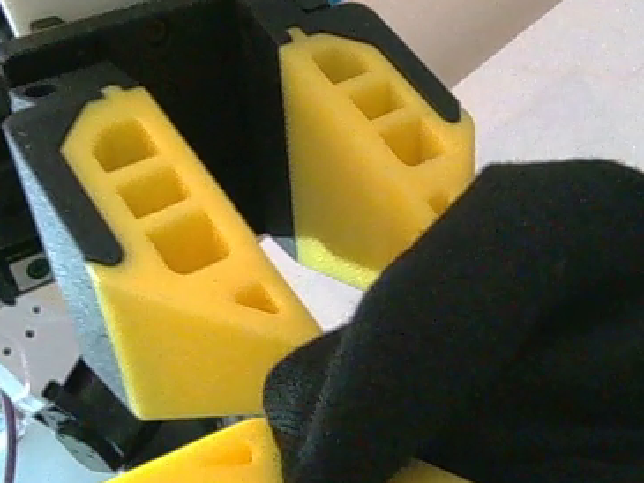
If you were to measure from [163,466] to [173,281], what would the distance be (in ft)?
0.106

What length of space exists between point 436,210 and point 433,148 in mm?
16

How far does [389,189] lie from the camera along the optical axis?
0.405ft

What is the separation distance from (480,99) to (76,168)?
0.608m

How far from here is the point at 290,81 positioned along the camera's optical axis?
5.51 inches

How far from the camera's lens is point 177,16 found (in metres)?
0.143

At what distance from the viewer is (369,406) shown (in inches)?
2.76

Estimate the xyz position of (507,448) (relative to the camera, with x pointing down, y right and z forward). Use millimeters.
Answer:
(25, 22, 86)

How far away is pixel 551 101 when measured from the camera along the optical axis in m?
0.598

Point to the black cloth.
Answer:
[609, 365]

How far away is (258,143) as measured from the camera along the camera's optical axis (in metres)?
0.167

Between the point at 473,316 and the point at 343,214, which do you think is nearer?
the point at 473,316

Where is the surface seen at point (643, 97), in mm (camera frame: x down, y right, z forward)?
(-109, 242, 529)

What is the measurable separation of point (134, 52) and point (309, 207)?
50 mm

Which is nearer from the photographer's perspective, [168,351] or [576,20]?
[168,351]

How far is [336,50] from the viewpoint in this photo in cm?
14.0

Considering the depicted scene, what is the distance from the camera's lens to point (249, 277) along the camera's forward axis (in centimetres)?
10.5

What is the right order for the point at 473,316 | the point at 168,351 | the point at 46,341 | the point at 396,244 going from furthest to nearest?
the point at 46,341
the point at 396,244
the point at 168,351
the point at 473,316
